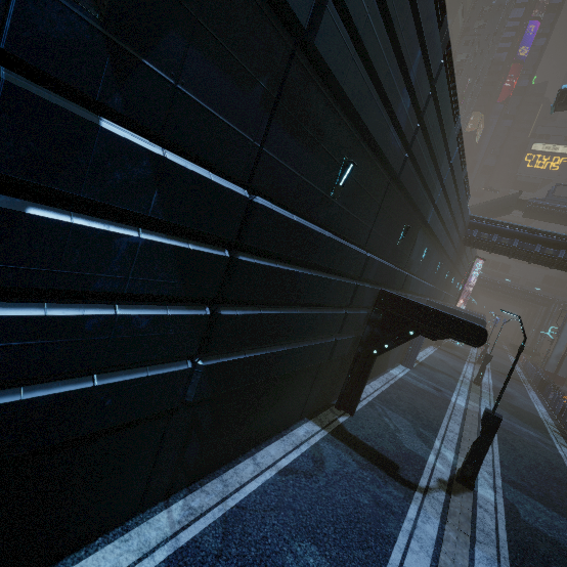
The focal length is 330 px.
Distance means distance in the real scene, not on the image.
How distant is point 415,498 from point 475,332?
5231 millimetres

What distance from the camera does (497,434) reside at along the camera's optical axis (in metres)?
16.8

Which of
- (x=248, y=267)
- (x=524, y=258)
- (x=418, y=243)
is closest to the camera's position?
(x=248, y=267)

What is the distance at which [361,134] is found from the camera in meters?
7.41

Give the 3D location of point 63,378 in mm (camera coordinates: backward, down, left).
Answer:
(-3659, 1071, 2499)

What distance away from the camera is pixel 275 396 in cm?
878

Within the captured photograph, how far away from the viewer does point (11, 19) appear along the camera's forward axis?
2337 millimetres

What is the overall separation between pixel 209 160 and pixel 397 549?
8.69m

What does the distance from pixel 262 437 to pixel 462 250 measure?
26.7 m

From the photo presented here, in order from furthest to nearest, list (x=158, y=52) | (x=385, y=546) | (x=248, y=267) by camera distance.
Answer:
1. (x=385, y=546)
2. (x=248, y=267)
3. (x=158, y=52)

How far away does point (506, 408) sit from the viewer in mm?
22121

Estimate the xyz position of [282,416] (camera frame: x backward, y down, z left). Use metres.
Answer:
(-9.67, 3.82, 0.03)

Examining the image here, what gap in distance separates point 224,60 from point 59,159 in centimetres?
240

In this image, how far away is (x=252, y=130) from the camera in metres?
4.73

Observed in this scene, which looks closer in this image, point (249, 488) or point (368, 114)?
point (368, 114)

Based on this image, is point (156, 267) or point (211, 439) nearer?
point (156, 267)

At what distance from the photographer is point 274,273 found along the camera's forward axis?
621 centimetres

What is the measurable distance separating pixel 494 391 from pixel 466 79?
6993 centimetres

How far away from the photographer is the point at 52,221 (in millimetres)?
2880

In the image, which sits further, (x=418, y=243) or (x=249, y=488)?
(x=418, y=243)

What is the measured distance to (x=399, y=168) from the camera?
31.6 ft

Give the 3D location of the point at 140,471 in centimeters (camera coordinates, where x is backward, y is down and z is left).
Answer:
(-546, 310, 237)

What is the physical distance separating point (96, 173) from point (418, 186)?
11227 mm
